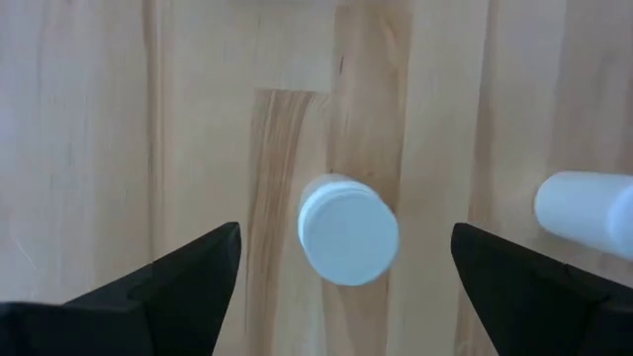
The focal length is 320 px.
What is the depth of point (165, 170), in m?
0.182
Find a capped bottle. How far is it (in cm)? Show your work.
Location: (348, 235)
Edge pixels: (298, 230), (399, 230)
Size in pixels = 399 - 298 = 101 px
Physical size ~ 3.9 cm
Distance = focal length * physical size / size in pixels = 320 * 3.9 / 101 = 12.4 cm
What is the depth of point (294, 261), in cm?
19.2
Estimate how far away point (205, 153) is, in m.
0.183
